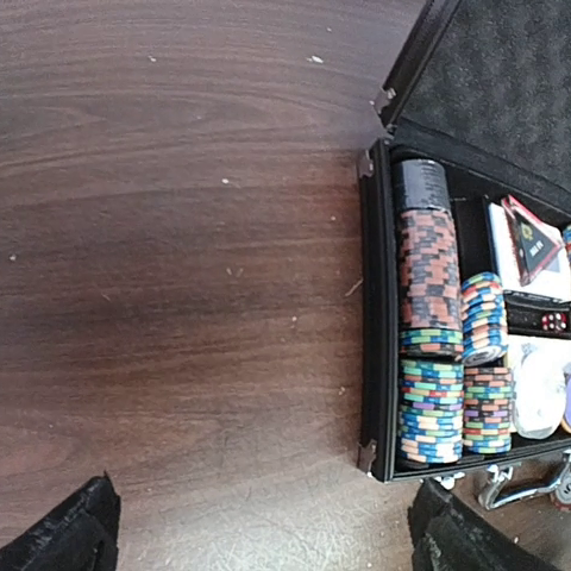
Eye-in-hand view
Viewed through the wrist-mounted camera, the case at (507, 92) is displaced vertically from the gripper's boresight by 12.6 centimetres up.
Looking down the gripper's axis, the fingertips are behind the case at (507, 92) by 18.6 centimetres.
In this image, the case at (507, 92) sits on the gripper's right.
